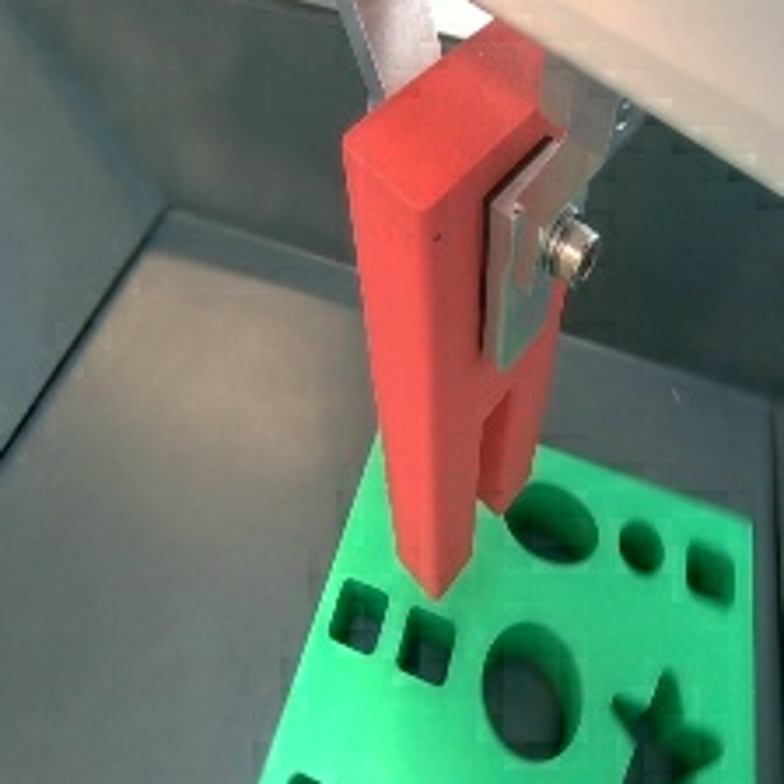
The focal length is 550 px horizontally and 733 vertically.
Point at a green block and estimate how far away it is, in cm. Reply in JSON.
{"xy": [635, 617], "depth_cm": 29.8}
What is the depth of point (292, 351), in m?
0.434
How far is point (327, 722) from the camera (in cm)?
27.4
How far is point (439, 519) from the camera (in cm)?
18.1
